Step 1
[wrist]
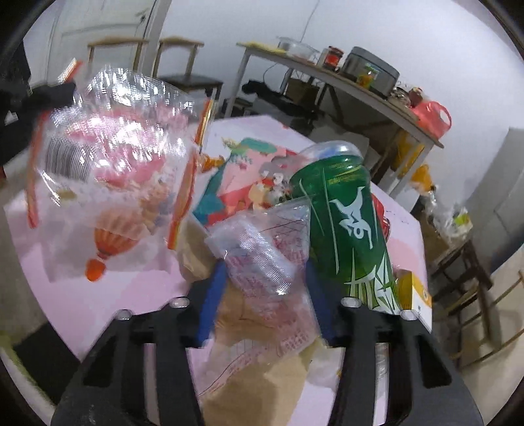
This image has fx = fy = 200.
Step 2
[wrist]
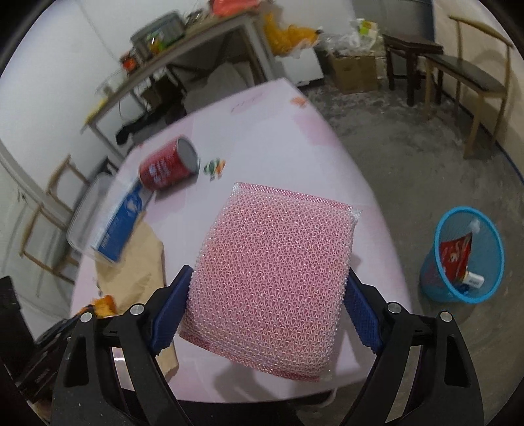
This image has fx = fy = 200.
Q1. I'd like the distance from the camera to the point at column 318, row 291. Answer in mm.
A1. That's 86 millimetres.

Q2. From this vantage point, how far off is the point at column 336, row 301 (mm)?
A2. It's about 84 millimetres away.

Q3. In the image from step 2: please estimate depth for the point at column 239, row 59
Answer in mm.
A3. About 1212 millimetres.

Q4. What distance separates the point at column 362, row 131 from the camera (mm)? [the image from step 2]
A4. The camera is 898 millimetres from the point at column 362, row 131.

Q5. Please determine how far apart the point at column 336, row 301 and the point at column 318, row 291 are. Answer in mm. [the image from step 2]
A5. I'd say 10 millimetres.

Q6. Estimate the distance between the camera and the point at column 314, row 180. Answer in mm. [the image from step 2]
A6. I'd say 218 millimetres.

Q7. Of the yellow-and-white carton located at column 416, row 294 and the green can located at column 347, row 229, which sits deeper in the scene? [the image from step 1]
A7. Farther: the yellow-and-white carton

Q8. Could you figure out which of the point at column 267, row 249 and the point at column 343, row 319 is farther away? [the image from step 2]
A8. The point at column 343, row 319 is deeper.

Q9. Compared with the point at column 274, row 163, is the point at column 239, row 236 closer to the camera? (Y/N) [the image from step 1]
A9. Y

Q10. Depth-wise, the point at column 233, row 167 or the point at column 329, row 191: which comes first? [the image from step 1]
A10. The point at column 329, row 191 is closer.

